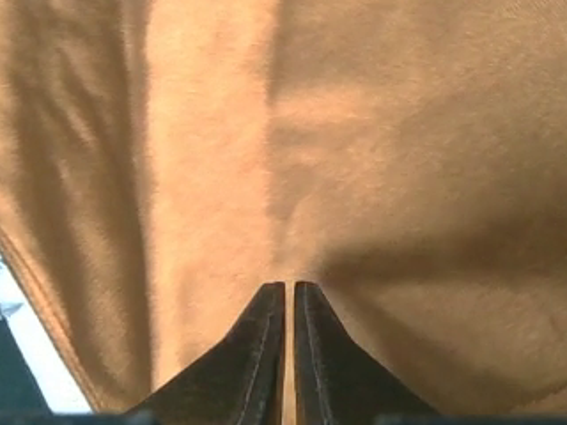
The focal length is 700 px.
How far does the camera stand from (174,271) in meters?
0.187

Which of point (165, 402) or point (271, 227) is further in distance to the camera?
point (271, 227)

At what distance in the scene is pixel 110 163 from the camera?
202 millimetres

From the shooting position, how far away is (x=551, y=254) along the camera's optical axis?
0.123 m

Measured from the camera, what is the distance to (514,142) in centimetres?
12.1

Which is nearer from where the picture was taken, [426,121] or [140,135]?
[426,121]

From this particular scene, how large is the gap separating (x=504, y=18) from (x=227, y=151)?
73 millimetres

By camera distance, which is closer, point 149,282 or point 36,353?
point 149,282

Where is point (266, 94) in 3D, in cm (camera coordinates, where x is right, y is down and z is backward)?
(-0.4, -2.6, -15.6)

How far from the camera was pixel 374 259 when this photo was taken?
15.0 cm

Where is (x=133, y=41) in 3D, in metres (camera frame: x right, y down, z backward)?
(-0.037, -0.043, -0.174)

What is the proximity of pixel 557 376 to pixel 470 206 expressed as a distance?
35mm

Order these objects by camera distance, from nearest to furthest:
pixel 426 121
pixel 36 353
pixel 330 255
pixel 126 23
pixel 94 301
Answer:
1. pixel 426 121
2. pixel 330 255
3. pixel 126 23
4. pixel 94 301
5. pixel 36 353

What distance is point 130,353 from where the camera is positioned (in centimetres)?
22.5

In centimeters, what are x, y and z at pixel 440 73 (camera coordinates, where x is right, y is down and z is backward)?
(2.9, -2.6, -12.8)

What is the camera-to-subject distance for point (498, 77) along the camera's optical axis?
0.120 meters

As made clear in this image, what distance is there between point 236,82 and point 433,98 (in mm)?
49

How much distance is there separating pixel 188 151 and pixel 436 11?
73mm

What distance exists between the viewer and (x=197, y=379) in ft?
0.303

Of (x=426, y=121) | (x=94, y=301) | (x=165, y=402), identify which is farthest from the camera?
(x=94, y=301)

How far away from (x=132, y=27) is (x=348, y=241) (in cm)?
7.7

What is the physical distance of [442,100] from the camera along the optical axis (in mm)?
129

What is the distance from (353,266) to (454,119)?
4.2cm
